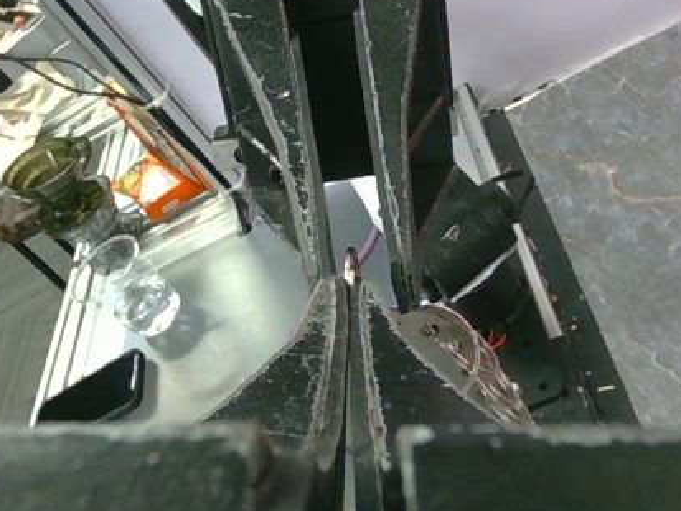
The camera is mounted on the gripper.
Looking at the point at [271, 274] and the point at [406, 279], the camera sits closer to the point at [406, 279].
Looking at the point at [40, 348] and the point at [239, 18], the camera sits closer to the point at [239, 18].
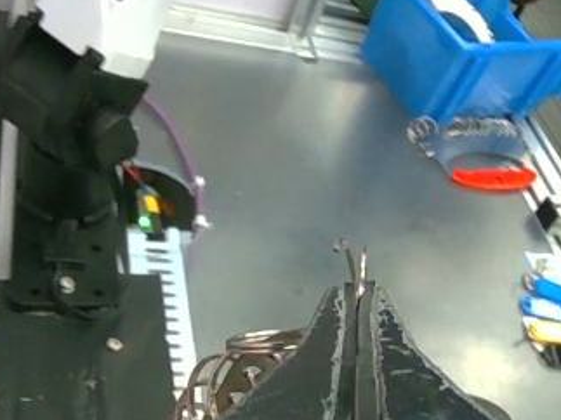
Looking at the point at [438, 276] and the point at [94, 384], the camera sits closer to the point at [94, 384].
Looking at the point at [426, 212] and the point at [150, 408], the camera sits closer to the point at [150, 408].
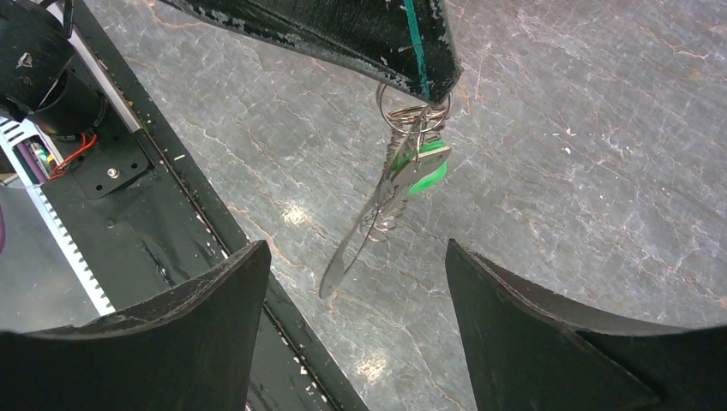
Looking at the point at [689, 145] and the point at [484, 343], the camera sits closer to the point at [484, 343].
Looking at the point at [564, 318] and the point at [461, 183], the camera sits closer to the point at [564, 318].
